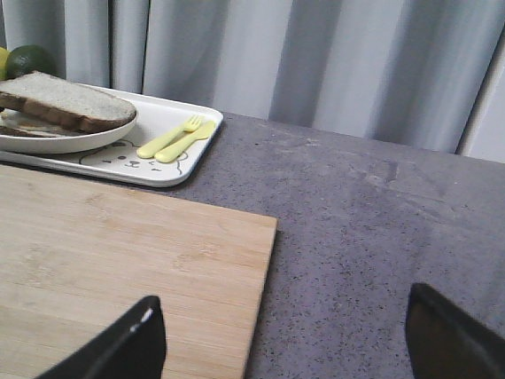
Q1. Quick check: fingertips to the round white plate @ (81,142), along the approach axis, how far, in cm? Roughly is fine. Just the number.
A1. 38

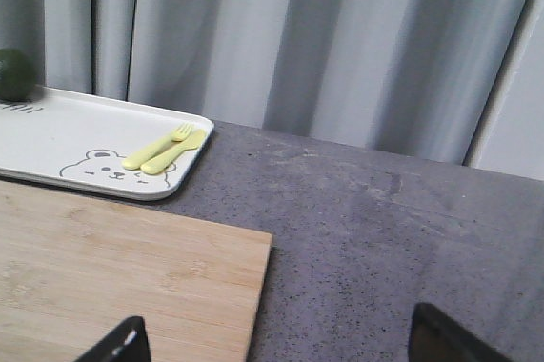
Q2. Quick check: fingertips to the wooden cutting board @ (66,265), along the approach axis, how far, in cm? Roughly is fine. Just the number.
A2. 22

